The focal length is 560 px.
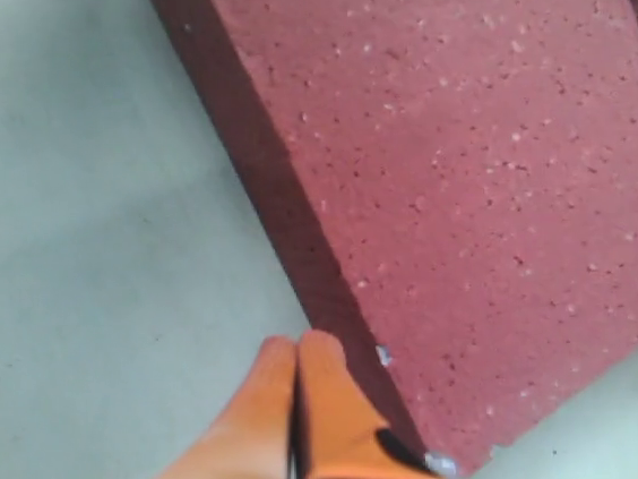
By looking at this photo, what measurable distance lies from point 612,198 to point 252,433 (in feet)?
0.440

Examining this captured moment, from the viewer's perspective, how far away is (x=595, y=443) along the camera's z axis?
225 millimetres

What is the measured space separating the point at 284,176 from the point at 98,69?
6.8 centimetres

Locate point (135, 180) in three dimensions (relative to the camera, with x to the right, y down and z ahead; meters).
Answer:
(-0.055, -0.018, 0.164)

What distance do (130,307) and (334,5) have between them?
0.101 metres

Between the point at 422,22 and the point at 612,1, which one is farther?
the point at 612,1

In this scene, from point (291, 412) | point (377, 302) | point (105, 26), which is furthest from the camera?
point (105, 26)

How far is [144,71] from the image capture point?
0.166 metres

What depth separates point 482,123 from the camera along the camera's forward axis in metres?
0.150

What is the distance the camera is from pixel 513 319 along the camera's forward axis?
0.502 ft

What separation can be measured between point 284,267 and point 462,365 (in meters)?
0.063

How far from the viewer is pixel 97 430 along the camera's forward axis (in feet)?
0.524

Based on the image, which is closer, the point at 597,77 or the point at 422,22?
the point at 422,22

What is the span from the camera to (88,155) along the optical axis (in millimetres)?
160

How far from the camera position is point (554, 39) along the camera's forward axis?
6.27 inches

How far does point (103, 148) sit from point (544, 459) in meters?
0.191

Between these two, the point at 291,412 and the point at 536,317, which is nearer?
the point at 291,412

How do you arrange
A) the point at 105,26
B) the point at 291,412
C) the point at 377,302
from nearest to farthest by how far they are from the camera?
the point at 291,412 < the point at 377,302 < the point at 105,26

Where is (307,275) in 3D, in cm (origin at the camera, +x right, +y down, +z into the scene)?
(-0.3, 1.1, 16.3)

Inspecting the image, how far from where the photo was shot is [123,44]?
16.4 cm

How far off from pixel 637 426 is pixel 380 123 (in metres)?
0.181

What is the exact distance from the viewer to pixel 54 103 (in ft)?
0.516

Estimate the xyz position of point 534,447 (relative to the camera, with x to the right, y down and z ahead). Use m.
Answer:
(0.080, 0.078, 0.214)
